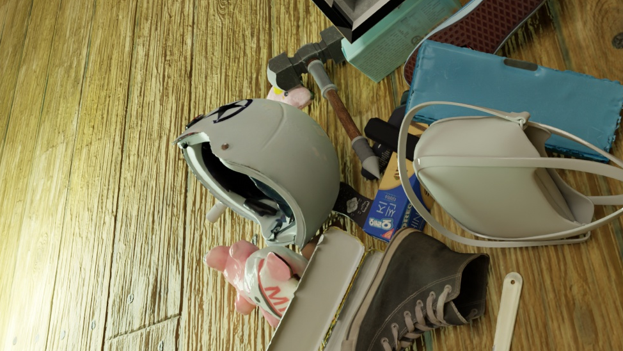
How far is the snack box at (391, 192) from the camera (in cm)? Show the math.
Endpoints: (411, 162), (381, 240)
Physical size: about 11.3 cm
Apparent size = sqrt((411 - 381)^2 + (240 - 162)^2) = 84 px
Focal length: about 590 px
Depth = focal length * physical size / apparent size = 590 * 11.3 / 84 = 79.4 cm
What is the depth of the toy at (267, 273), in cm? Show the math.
Endpoints: (205, 257), (311, 257)
Physical size: about 15.5 cm
Apparent size = 311 - 205 = 106 px
Depth = focal length * physical size / apparent size = 590 * 15.5 / 106 = 86.3 cm
